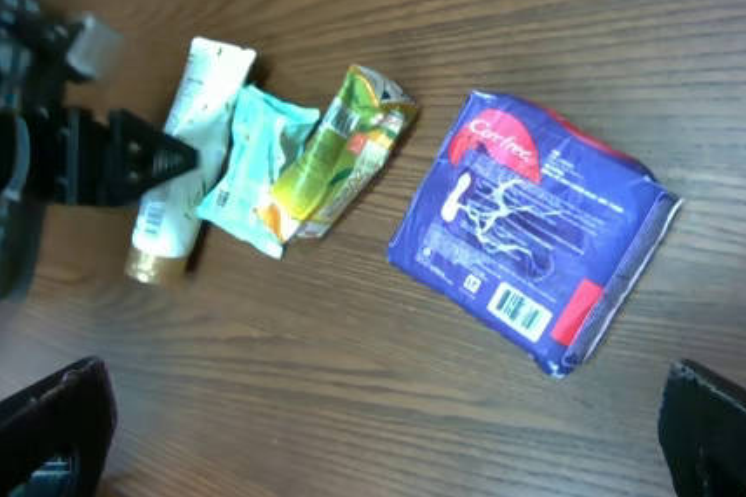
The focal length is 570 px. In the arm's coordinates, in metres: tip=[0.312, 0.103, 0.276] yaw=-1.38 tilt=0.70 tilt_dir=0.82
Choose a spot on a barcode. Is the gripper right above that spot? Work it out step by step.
Barcode: pixel (515, 307)
Spot straight below the gripper: (578, 294)
Offset right in the picture ≈ -0.033 m
Offset up in the picture ≈ -0.008 m
Picture right, in the arm's axes = (cos(yaw), sin(yaw)) = (cos(-1.38), sin(-1.38)) = (0.190, -0.982)
Picture up, in the arm's axes = (-sin(yaw), cos(yaw)) = (0.982, 0.190)
Move = offset right · picture right + offset up · picture up = -0.033 · (0.190, -0.982) + (-0.008) · (0.982, 0.190) = (-0.014, 0.031) m
Goal = tip + move = (0.312, 0.103) + (-0.014, 0.031) = (0.298, 0.134) m
Distance to move = √((-0.014)² + 0.031²) = 0.034 m
Lined up (within 0.02 m)? 0.034 ≥ 0.02, so no
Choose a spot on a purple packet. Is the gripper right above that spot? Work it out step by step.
Purple packet: pixel (541, 211)
Spot straight below the gripper: (578, 294)
Offset right in the picture ≈ -0.018 m
Offset up in the picture ≈ 0.045 m
Picture right, in the arm's axes = (cos(yaw), sin(yaw)) = (cos(-1.38), sin(-1.38)) = (0.190, -0.982)
Picture up, in the arm's axes = (-sin(yaw), cos(yaw)) = (0.982, 0.190)
Move = offset right · picture right + offset up · picture up = -0.018 · (0.190, -0.982) + 0.045 · (0.982, 0.190) = (0.041, 0.026) m
Goal = tip + move = (0.312, 0.103) + (0.041, 0.026) = (0.353, 0.129) m
Distance to move = √(0.041² + 0.026²) = 0.049 m
Lined up (within 0.02 m)? 0.049 ≥ 0.02, so no
